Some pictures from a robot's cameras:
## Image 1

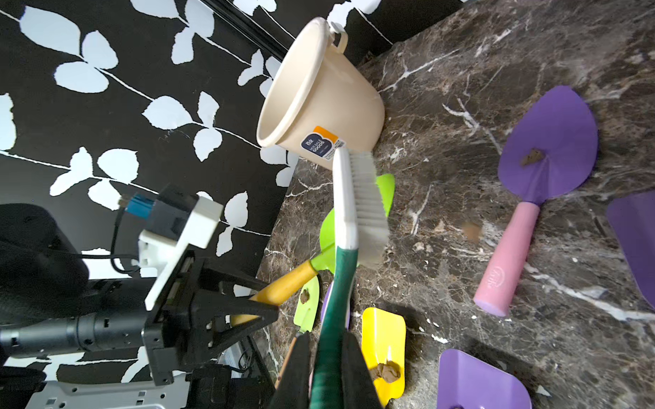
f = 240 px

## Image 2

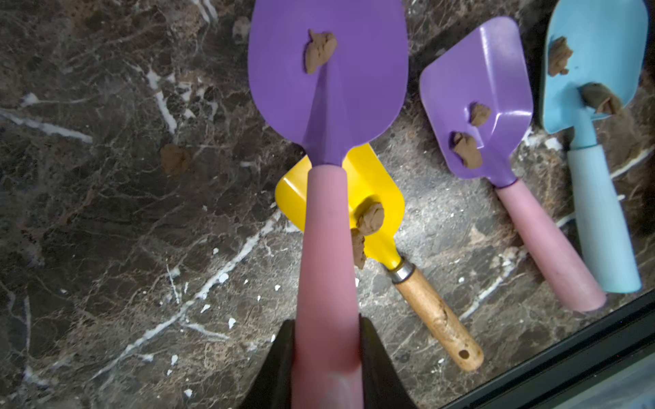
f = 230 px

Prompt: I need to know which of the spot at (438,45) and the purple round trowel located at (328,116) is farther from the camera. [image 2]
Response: spot at (438,45)

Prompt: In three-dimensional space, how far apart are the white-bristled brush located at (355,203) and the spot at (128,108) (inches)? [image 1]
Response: 27.0

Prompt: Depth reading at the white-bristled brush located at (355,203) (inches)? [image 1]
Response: 5.2

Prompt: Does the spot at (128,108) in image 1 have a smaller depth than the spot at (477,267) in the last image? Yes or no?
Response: No.

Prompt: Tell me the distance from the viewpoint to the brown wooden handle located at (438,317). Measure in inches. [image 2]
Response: 6.4

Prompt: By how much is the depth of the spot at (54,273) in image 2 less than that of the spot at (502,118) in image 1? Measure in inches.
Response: 4.8

